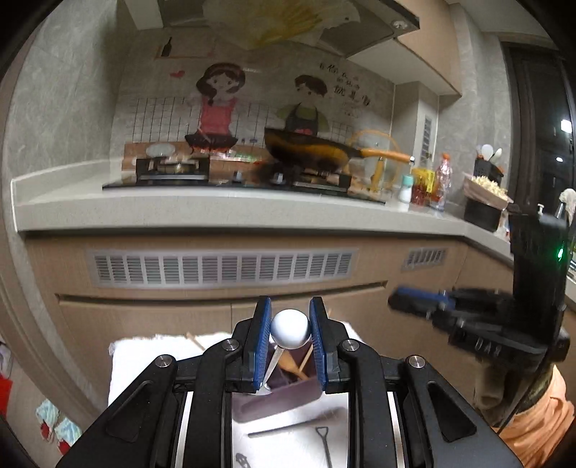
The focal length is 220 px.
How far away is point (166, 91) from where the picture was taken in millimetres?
637

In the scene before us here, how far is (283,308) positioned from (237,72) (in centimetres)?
91.6

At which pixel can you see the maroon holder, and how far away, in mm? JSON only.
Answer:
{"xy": [277, 399], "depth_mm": 282}

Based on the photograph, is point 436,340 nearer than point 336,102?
Yes

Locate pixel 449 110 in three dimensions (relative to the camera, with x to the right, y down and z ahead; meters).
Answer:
(0.897, -0.742, 0.817)

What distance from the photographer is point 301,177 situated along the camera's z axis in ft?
2.119

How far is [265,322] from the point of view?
0.098 m

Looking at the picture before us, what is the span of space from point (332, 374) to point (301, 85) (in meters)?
1.067

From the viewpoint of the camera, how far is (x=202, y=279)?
1.310 ft

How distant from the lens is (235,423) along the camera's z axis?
0.277 metres

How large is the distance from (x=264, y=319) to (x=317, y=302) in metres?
0.031

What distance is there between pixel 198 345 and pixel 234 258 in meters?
0.218

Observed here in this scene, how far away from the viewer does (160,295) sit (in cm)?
37.7

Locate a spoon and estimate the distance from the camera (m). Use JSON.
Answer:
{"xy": [289, 328], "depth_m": 0.103}

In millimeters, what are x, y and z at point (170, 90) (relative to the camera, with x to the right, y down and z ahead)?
(-478, -619, 641)

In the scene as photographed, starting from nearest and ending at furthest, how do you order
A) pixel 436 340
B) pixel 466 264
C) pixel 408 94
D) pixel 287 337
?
pixel 287 337
pixel 466 264
pixel 436 340
pixel 408 94

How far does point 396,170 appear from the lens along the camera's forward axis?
3.422 ft

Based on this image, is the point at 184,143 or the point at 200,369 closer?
the point at 200,369

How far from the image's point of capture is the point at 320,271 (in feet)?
1.620
